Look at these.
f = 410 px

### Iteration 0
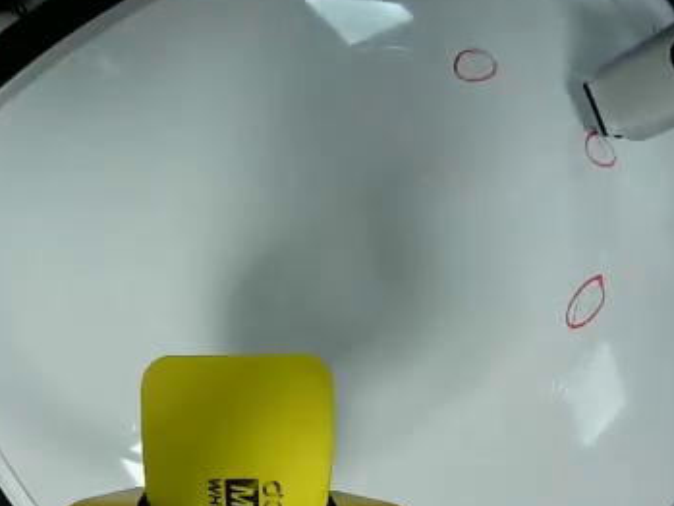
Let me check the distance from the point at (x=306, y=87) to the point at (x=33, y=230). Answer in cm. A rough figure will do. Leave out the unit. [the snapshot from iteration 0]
17

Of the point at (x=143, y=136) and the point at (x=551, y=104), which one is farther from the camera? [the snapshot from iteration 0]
point at (x=551, y=104)


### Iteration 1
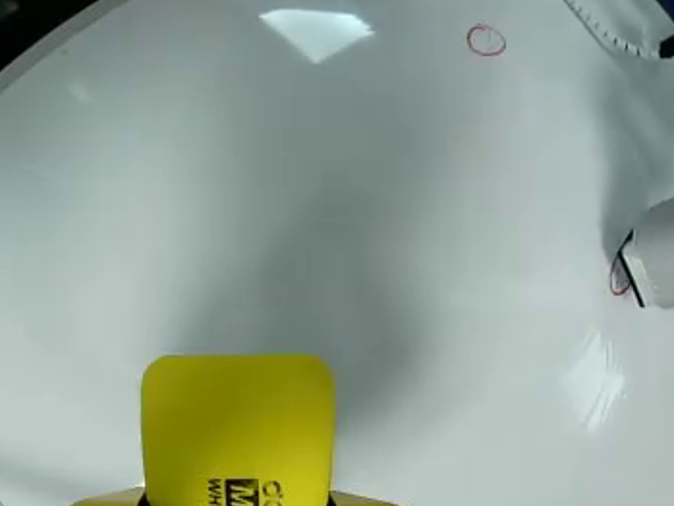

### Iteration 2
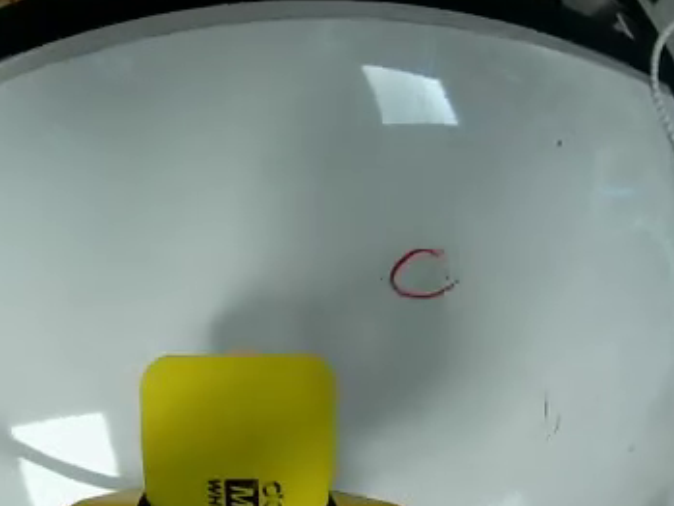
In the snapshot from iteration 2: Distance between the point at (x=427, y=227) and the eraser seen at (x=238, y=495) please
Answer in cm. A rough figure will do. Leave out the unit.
14

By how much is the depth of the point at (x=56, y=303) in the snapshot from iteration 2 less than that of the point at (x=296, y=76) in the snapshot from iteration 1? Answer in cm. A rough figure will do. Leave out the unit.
5

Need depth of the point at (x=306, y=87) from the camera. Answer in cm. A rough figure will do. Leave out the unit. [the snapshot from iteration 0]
21

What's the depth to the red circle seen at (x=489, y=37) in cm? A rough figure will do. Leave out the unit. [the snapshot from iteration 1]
22

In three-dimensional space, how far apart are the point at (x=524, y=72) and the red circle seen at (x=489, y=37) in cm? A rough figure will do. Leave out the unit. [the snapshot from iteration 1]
3

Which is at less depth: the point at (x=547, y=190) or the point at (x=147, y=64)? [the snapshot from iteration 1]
point at (x=147, y=64)

